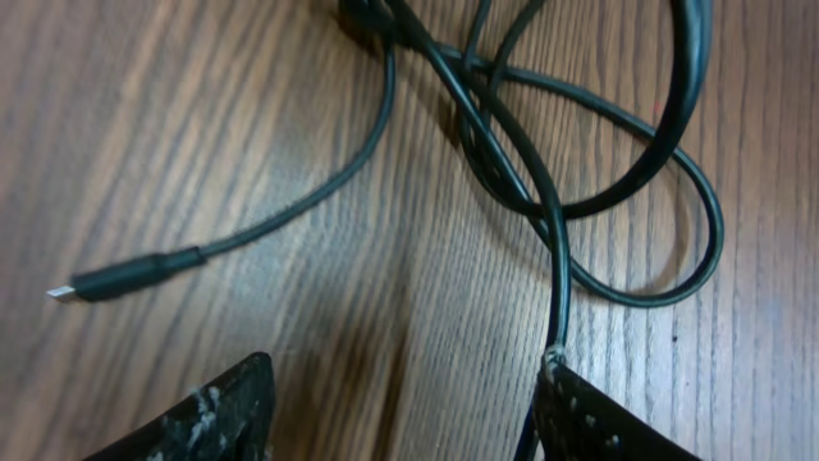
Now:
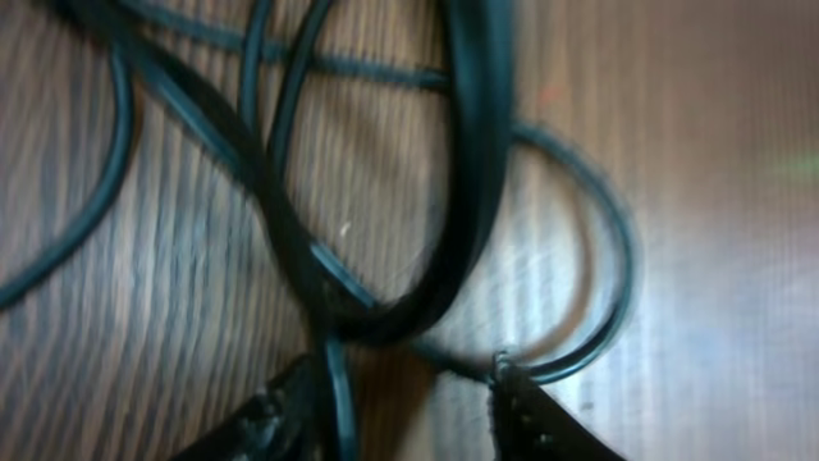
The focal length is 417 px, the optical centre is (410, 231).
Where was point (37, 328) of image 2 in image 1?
[325, 224]
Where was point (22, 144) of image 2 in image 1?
[325, 110]
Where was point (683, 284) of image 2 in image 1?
[757, 261]
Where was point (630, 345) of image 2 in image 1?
[712, 300]
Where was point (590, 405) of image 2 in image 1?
[675, 338]
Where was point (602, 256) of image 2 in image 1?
[693, 230]
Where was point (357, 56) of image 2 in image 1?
[528, 71]
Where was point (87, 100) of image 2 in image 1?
[362, 86]
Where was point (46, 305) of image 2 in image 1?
[331, 210]
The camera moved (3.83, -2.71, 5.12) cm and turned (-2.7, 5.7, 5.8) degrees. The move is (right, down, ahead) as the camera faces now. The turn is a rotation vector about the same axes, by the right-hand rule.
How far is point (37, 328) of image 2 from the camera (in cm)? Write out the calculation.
In image 1: (325, 224)
Lens distortion: small
With the camera's turn undone = (325, 224) rotated by (2.7, -5.7, -5.8) degrees = (279, 215)
Disparity in x = 279 - 37 = 242 px
Pixels from centre = 279 - 410 = -131 px
Depth = (focal length × move right - pixels from centre × move ahead) / disparity = (417 × 3.83 - (-131) × 5.12) / 242 = (1597.11 - (-670.72)) / 242 = 2267.83 / 242 = 9.4 cm
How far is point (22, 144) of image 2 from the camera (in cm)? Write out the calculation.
In image 1: (325, 110)
Lens distortion: small
With the camera's turn undone = (325, 110) rotated by (2.7, -5.7, -5.8) degrees = (266, 97)
Disparity in x = 266 - 22 = 244 px
Pixels from centre = 266 - 410 = -144 px
Depth = (focal length × move right - pixels from centre × move ahead) / disparity = (417 × 3.83 - (-144) × 5.12) / 244 = (1597.11 - (-737.28)) / 244 = 2334.39 / 244 = 9.6 cm
